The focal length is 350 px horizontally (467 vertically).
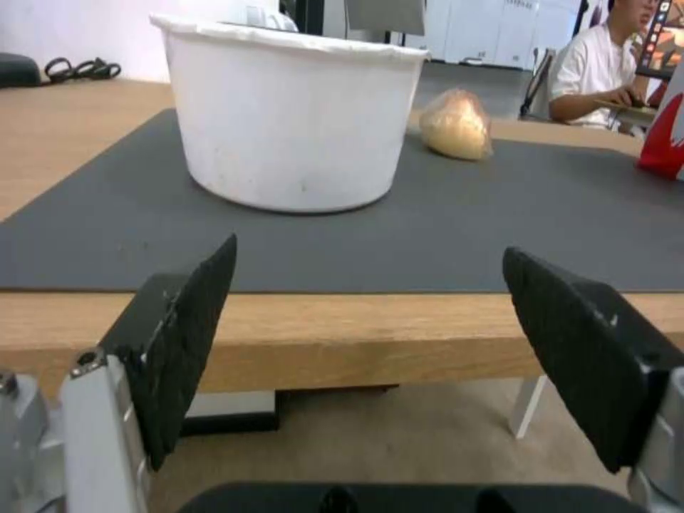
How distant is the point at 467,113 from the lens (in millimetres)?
451

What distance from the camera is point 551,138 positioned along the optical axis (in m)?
0.696

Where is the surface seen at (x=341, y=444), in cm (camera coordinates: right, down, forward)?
(0.1, 43.6, 108.2)

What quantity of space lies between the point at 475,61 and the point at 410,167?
285.8 cm

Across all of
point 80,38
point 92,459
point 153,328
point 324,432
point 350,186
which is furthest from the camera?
point 324,432

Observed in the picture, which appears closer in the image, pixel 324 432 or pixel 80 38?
pixel 80 38

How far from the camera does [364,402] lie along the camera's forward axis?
1.214m

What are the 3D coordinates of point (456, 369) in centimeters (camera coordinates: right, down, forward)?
(6.3, 4.6, 19.1)

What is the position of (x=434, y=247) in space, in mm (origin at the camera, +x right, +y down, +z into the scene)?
(72, -6, 266)

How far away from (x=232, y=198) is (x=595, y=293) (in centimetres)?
24.2

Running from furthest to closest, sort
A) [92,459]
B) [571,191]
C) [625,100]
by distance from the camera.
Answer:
[625,100] > [571,191] > [92,459]

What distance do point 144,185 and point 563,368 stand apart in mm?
305

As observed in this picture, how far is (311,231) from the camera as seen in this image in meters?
0.262

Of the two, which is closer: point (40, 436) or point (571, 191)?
point (40, 436)

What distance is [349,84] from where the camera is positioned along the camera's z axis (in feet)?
0.780

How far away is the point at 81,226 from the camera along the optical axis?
228 mm

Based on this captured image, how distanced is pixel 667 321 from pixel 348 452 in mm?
951

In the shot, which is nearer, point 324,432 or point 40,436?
point 40,436

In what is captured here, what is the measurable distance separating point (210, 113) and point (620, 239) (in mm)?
370

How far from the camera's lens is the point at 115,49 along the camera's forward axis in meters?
0.698

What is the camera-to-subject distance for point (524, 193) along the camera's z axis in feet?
1.293

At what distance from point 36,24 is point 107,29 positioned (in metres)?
0.122

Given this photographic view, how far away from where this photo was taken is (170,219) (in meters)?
0.249
